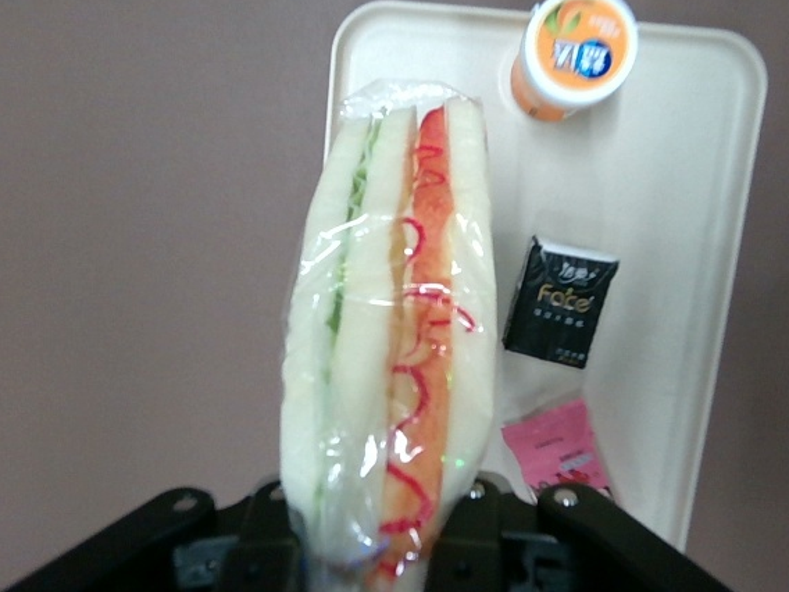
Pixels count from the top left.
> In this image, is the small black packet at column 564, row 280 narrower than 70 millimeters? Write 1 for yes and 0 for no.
1
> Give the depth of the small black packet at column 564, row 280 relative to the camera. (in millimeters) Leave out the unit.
319
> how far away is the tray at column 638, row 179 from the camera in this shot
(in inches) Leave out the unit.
13.3
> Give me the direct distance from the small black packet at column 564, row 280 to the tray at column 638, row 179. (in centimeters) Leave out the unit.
8.3
